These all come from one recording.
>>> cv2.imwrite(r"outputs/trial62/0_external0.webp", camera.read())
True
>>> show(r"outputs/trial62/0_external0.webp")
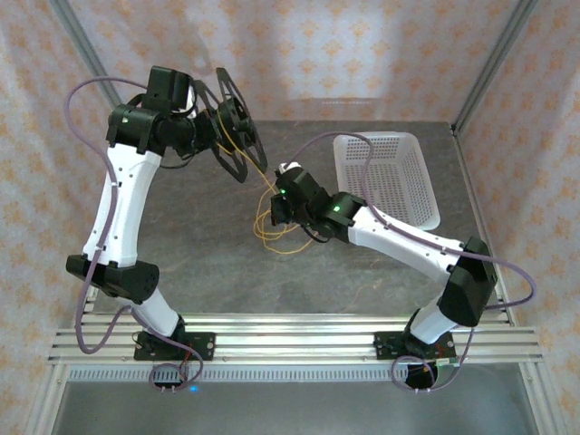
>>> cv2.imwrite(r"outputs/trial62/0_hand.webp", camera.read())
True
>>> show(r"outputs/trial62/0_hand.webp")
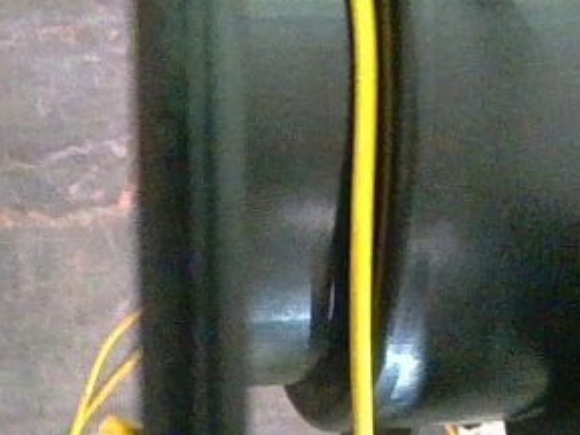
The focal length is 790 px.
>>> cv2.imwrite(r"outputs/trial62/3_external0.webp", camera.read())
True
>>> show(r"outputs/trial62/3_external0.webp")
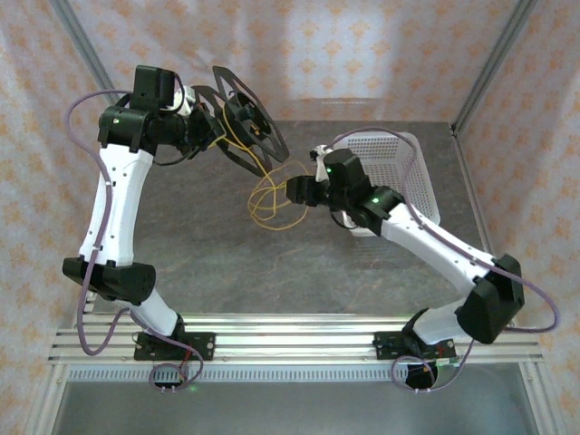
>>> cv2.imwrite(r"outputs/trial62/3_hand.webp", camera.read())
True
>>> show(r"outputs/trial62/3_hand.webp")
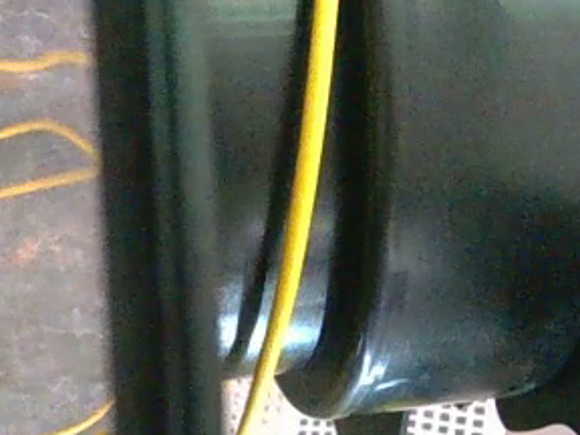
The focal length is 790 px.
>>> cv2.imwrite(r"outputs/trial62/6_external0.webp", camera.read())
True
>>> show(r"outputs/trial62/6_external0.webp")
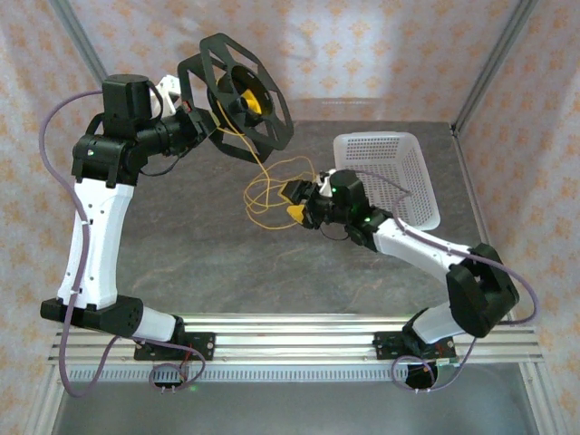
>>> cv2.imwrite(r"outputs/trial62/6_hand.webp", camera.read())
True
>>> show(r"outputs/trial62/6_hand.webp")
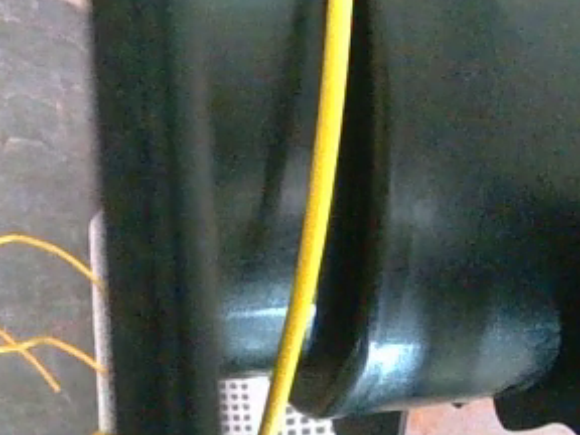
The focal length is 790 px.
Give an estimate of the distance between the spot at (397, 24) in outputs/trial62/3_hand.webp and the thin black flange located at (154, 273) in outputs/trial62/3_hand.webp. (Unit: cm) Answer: 5.9 centimeters
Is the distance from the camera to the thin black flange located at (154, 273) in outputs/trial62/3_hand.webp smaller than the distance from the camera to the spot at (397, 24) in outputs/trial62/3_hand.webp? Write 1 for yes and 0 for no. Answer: 1
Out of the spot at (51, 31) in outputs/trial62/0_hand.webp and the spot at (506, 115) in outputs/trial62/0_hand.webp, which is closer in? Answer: the spot at (506, 115) in outputs/trial62/0_hand.webp
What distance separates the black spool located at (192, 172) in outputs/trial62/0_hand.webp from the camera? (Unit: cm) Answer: 4.2 centimeters
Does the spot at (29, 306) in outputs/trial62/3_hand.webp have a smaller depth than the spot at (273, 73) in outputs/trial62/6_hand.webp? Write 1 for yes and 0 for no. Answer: 0
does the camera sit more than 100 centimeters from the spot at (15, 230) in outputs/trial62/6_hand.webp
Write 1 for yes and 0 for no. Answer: 0
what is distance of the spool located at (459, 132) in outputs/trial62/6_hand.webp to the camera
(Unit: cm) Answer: 9.5 centimeters
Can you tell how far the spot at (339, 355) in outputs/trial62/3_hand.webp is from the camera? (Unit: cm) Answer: 10.5 centimeters
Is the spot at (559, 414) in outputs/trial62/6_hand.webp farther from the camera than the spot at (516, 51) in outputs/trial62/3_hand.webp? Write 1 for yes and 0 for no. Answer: 1
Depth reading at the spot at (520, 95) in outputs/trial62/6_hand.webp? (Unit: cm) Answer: 9.7 centimeters
